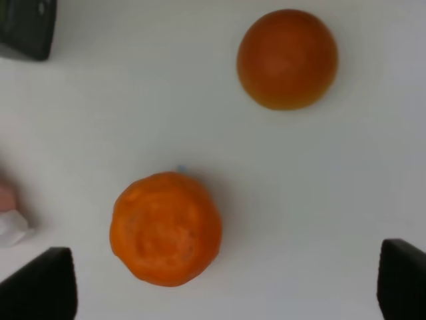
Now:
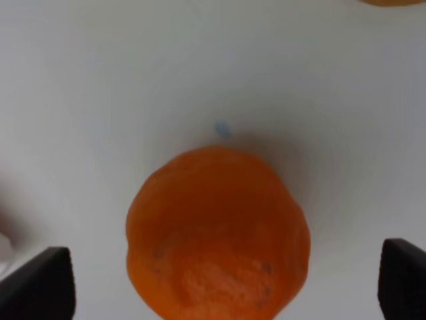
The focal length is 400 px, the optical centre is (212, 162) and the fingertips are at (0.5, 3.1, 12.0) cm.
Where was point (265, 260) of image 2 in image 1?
[192, 230]
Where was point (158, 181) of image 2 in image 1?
[137, 183]
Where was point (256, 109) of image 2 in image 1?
[202, 157]
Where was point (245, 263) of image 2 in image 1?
[180, 230]
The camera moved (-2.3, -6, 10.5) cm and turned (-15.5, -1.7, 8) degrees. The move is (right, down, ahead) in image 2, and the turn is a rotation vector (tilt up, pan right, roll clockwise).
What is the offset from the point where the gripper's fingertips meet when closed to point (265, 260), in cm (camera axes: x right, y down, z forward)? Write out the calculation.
In image 1: (192, 230)
Lens distortion: small
With the camera's turn undone = (192, 230) rotated by (15.5, 1.7, -8) degrees = (206, 123)
Parallax in y = 123 − 260 = -137 px
Pixels from centre = 123 − 162 = -39 px
Depth = (focal length × move down − pixels from centre × move ahead) ÷ parallax = (400 × (-6) − (-39) × 10.5) ÷ (-137) = (-2400 − (-409.5)) ÷ (-137) = -1990.5 ÷ (-137) = 14.5 cm
Right of the camera = (x − centre x) × depth ÷ focal length = (265 − 212) × 14.5 ÷ 400 = 1.9 cm
Down from the camera = (y − centre y) × depth ÷ focal length = (260 − 162) × 14.5 ÷ 400 = 3.6 cm
Offset = (right, down, depth) − fingertips = (1.9, 3.6, 14.5) − (0.5, 3.1, 12.0) = (1.4, 0.5, 2.5) cm
Would closing now pinch that exact spot? no
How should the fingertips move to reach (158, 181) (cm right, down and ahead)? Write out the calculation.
In image 1: (137, 183)
Lens distortion: small
With the camera's turn undone = (137, 183) rotated by (15.5, 1.7, -8) degrees = (144, 84)
Parallax in y = 84 − 181 = -97 px
Pixels from centre = 84 − 162 = -78 px
Depth = (focal length × move down − pixels from centre × move ahead) ÷ parallax = (400 × (-6) − (-78) × 10.5) ÷ (-97) = (-2400 − (-819)) ÷ (-97) = -1581 ÷ (-97) = 16.3 cm
Right of the camera = (x − centre x) × depth ÷ focal length = (158 − 212) × 16.3 ÷ 400 = -2.2 cm
Down from the camera = (y − centre y) × depth ÷ focal length = (181 − 162) × 16.3 ÷ 400 = 0.8 cm
Offset = (right, down, depth) − fingertips = (-2.2, 0.8, 16.3) − (0.5, 3.1, 12.0) = (-2.7, -2.3, 4.3) cm
Would closing now pinch that exact spot? no
